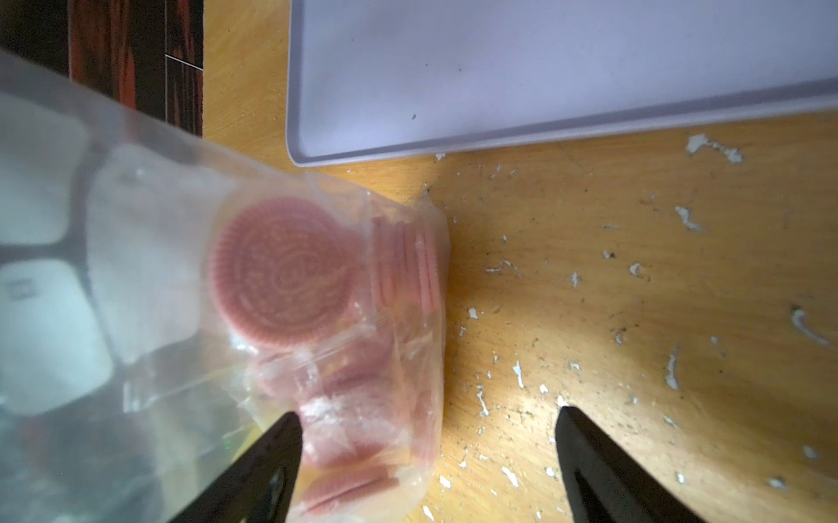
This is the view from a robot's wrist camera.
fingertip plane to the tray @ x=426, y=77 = 15 cm.
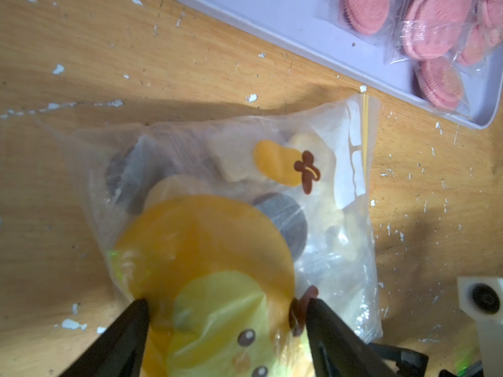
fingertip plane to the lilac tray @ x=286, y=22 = 10 cm.
